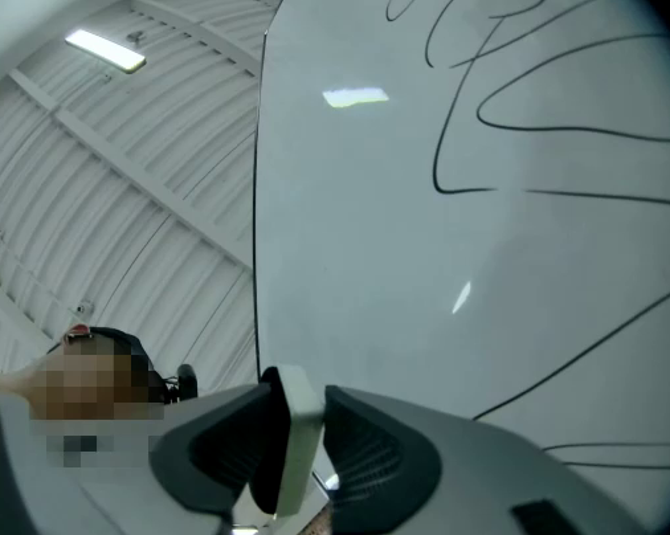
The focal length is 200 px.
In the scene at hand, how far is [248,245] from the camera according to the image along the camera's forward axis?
55.99 inches

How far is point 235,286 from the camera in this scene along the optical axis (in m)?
1.506

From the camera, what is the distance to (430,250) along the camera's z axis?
0.112 metres

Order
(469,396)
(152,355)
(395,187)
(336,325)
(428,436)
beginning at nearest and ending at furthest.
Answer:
(428,436)
(469,396)
(395,187)
(336,325)
(152,355)

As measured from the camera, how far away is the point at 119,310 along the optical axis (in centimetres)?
93.6

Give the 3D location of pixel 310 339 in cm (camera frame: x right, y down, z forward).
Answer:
(-2.7, 8.4, 22.3)

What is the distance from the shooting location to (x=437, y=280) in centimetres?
10.8

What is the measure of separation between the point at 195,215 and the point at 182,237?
0.792ft

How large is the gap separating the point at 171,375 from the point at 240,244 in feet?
4.042

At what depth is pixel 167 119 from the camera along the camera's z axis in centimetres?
114.7

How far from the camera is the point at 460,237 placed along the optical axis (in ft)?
0.322

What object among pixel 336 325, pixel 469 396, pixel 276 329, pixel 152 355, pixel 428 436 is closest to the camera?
pixel 428 436

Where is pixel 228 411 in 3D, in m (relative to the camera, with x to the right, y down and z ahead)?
(-0.040, 0.057, 0.060)

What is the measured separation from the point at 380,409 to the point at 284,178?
31.4 cm

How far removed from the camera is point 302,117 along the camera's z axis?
0.241 m

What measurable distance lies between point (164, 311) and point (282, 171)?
1551mm

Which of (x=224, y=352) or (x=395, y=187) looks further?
(x=224, y=352)

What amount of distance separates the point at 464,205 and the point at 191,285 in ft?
5.517

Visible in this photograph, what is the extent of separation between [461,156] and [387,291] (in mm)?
92

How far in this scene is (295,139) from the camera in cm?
25.7

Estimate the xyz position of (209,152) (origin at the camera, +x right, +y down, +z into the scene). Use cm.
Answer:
(-102.4, -101.4, 138.4)

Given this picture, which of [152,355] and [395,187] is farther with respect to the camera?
[152,355]

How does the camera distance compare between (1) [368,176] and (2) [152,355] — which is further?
(2) [152,355]
